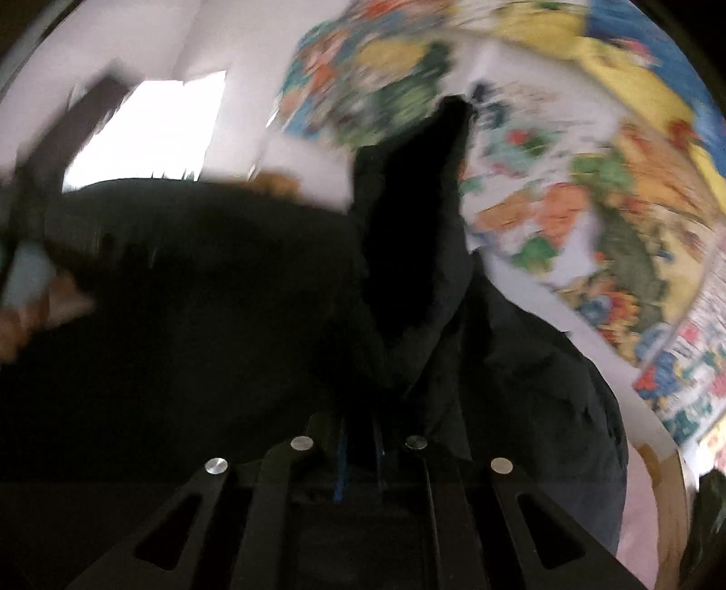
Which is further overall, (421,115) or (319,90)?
(319,90)

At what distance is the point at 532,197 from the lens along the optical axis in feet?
1.14

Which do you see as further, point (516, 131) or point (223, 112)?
point (223, 112)

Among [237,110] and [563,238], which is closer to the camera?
[563,238]

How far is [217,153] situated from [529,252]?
1.09 m

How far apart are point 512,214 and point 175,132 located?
4.678 feet

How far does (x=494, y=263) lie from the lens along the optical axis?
1.397 ft

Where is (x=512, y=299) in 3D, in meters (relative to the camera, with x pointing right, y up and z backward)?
(0.266, 0.027, -0.426)

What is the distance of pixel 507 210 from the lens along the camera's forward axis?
1.246 feet

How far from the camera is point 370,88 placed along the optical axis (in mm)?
433

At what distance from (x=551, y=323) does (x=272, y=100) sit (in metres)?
0.88

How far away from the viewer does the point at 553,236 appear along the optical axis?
0.35 m

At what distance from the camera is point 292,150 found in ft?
2.01

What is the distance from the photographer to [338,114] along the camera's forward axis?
1.638ft

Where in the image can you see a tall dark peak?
(422, 218)

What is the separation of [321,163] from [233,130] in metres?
0.50

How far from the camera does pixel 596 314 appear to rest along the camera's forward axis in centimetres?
33.7

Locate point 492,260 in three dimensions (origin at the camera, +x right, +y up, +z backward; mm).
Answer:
(226, 94, -426)
